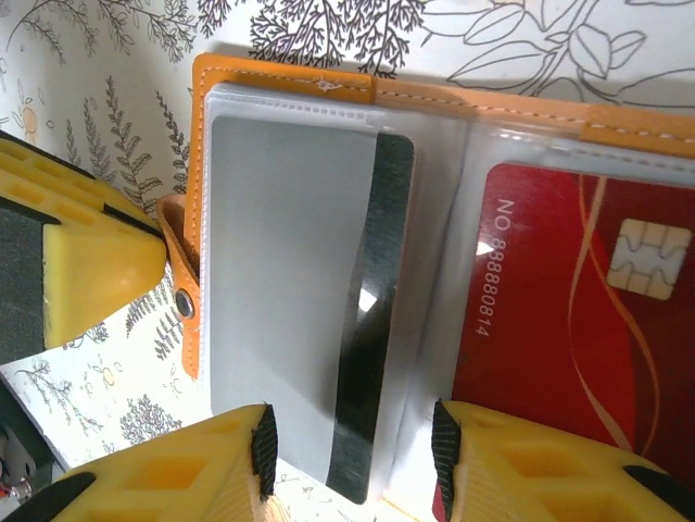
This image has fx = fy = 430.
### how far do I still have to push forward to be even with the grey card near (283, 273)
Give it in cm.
I'd say 2.0 cm.

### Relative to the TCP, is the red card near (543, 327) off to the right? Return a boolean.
true

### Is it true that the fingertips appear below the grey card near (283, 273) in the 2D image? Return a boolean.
True.

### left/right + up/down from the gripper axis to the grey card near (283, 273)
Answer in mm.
To line the gripper up with the grey card near (283, 273) in its own frame, it should move 17 mm left and 27 mm up.

